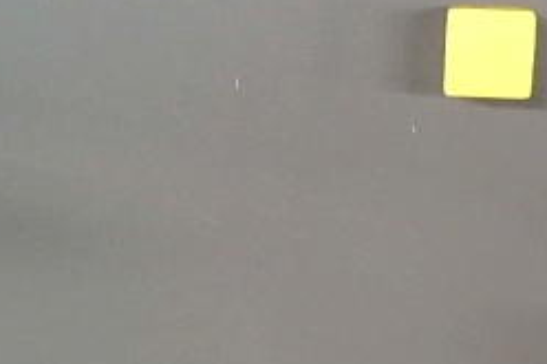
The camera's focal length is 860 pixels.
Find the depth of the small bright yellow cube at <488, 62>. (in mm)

approximately 483mm

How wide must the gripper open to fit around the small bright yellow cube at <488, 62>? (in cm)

approximately 5.0cm

